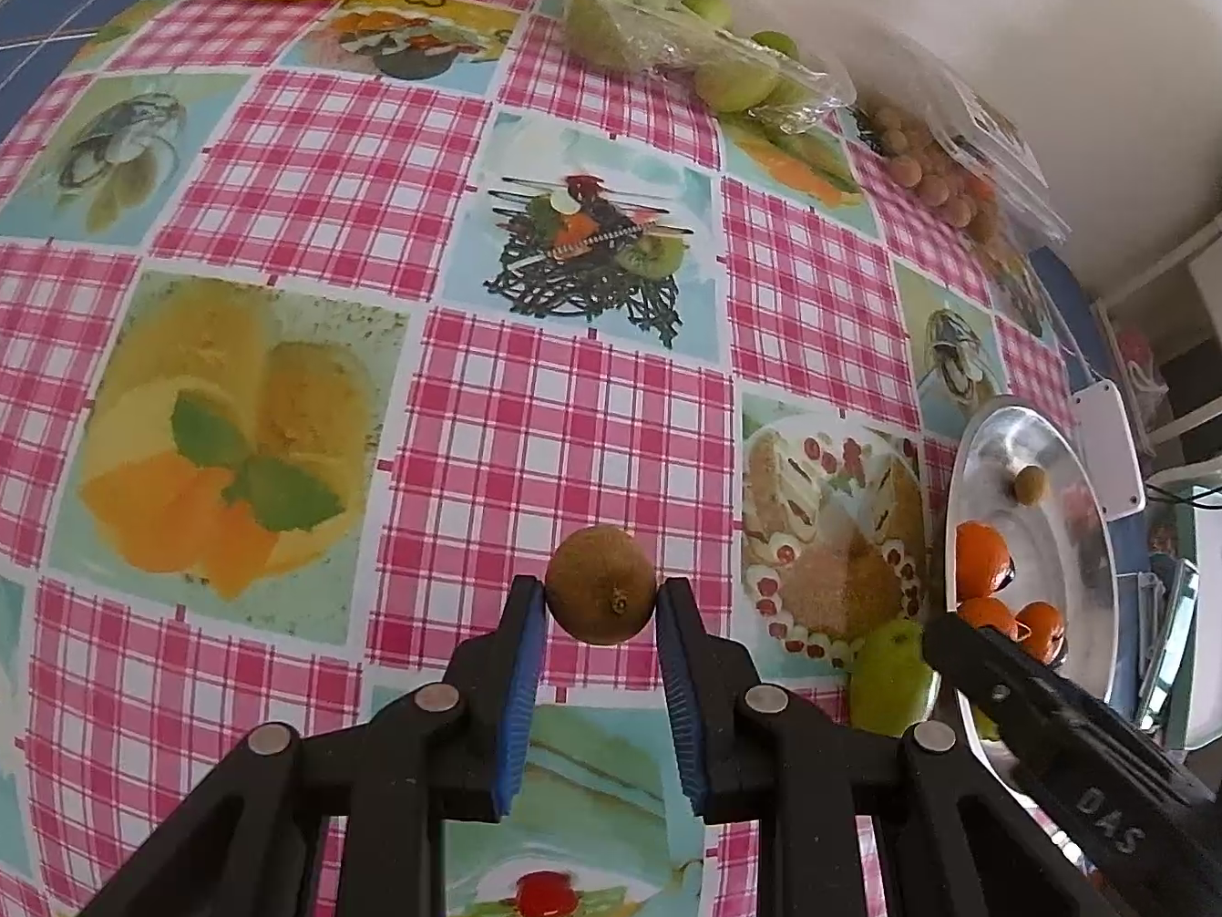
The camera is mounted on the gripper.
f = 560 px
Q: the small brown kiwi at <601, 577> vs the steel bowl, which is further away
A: steel bowl
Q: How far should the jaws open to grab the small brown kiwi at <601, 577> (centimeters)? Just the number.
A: 2.3
